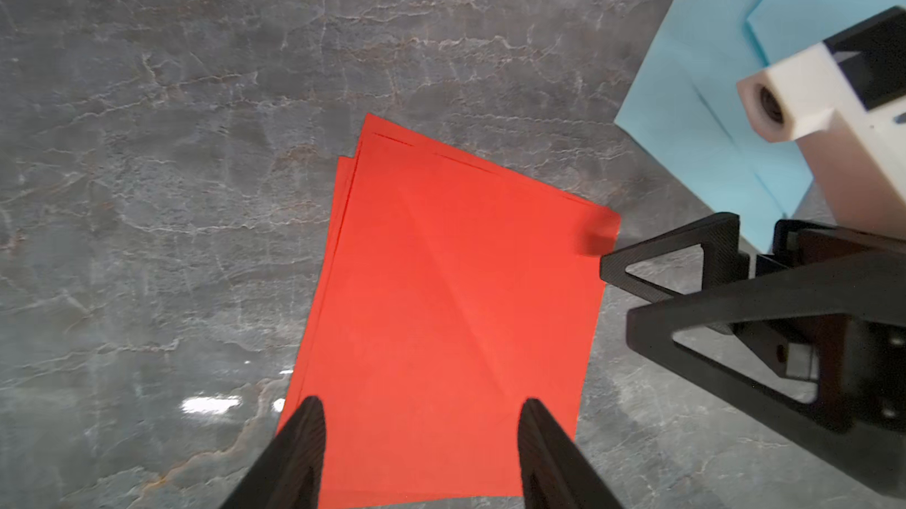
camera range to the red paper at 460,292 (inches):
9.2
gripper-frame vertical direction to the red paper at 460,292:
down
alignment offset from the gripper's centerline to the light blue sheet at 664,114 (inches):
right: 7.2 and up: 0.9
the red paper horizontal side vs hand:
right
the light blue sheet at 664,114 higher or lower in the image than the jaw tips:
higher
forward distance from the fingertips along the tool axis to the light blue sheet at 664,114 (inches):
8.4
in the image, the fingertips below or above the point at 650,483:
above
